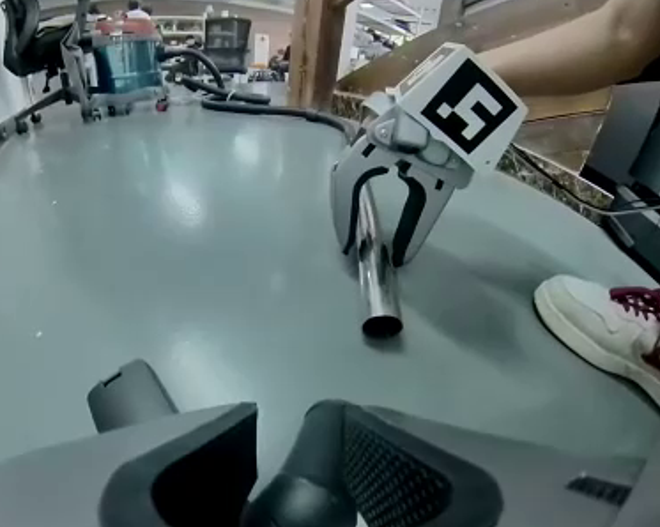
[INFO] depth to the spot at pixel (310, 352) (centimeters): 20.0
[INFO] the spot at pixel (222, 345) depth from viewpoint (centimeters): 18.8
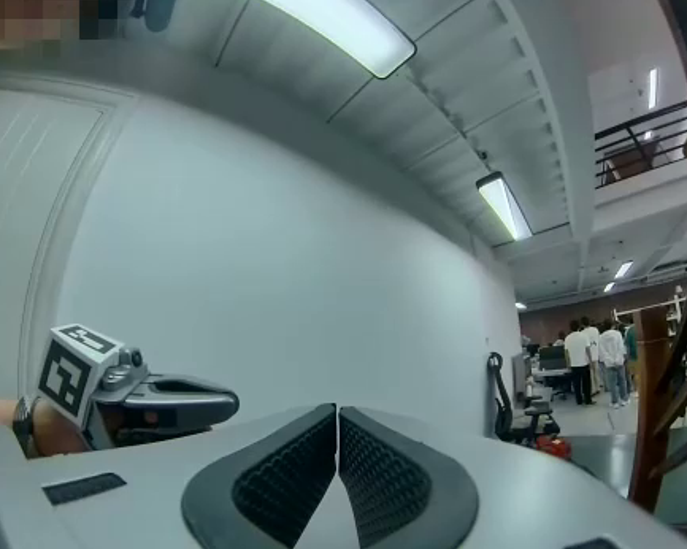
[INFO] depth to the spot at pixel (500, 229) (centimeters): 275.1
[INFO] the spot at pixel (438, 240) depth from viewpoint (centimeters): 195.4
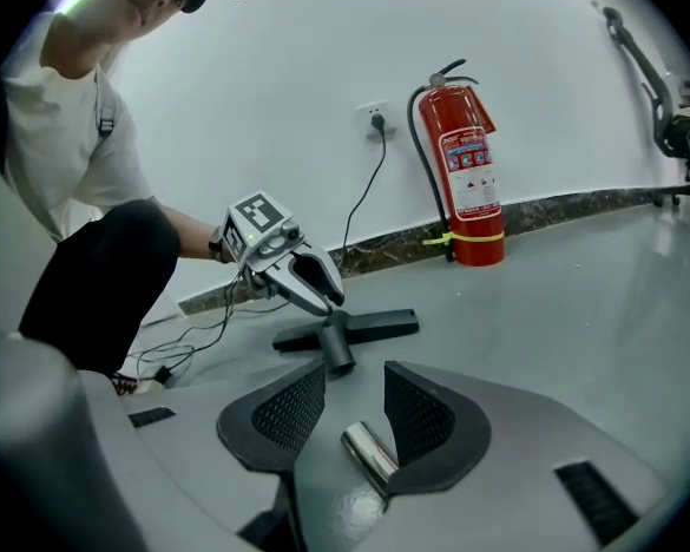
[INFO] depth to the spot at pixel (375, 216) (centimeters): 49.9
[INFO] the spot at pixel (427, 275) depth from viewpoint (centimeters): 42.7
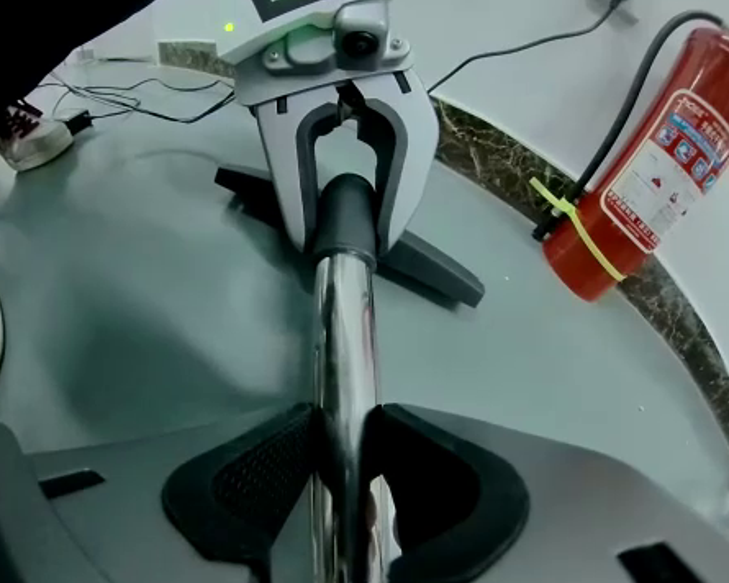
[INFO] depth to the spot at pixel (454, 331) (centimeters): 21.8
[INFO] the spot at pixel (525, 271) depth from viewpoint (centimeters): 31.0
